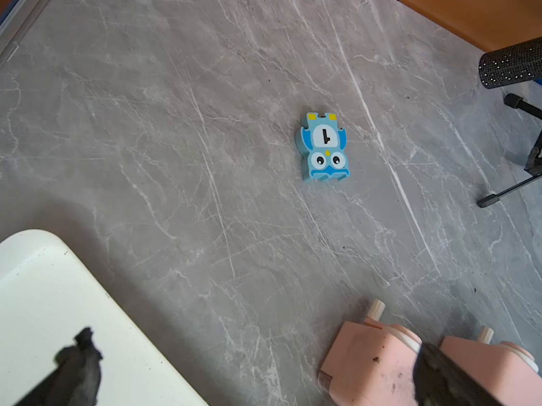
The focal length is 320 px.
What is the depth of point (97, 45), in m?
0.330
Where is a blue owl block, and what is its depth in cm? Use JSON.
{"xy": [319, 138], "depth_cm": 35.0}
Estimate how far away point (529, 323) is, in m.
0.384
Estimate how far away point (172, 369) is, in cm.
24.8
